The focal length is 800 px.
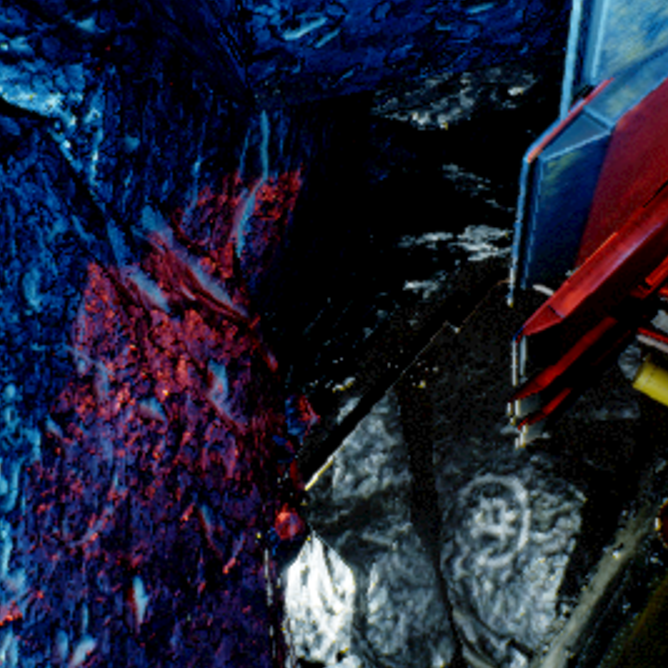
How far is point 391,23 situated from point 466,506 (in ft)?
54.7

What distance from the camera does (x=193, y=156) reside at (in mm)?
2867

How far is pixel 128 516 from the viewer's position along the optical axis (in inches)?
94.3

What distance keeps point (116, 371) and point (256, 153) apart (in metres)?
1.17

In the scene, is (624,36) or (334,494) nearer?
(624,36)

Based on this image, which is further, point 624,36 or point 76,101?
point 76,101

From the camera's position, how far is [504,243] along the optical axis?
7.02 m

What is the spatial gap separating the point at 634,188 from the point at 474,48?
2.46 meters

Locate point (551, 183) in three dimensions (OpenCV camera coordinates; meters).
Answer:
(0.98, -0.71, 3.65)

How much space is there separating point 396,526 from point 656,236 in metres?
12.2

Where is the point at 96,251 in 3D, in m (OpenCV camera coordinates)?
(-0.75, -0.27, 2.45)

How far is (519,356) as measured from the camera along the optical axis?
22.5ft

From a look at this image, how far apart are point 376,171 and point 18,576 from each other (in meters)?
3.73

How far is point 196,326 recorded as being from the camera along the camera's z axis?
281 centimetres

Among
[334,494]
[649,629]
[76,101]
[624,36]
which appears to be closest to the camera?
[624,36]

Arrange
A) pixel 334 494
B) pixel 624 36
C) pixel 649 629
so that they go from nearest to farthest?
1. pixel 624 36
2. pixel 649 629
3. pixel 334 494

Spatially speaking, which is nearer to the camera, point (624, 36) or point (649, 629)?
point (624, 36)

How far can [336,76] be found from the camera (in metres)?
2.24

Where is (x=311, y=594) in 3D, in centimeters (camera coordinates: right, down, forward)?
(-37, 359, 1199)

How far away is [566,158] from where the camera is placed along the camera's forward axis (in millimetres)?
3477

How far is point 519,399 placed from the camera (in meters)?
8.96

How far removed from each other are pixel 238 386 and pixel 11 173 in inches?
46.1

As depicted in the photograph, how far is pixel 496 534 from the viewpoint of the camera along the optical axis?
1737 centimetres
